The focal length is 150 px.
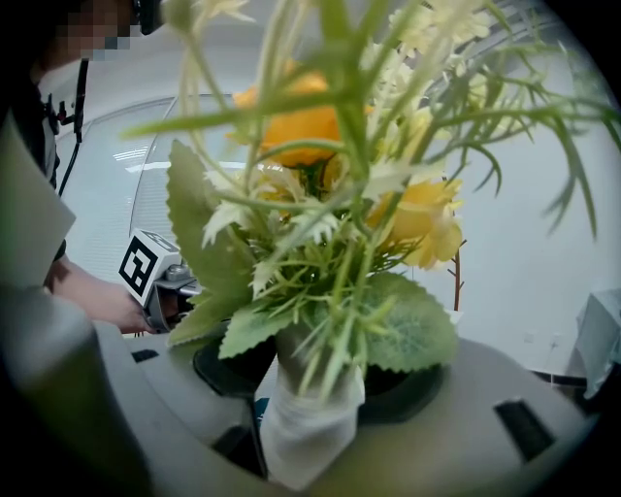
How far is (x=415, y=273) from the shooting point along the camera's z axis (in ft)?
3.822
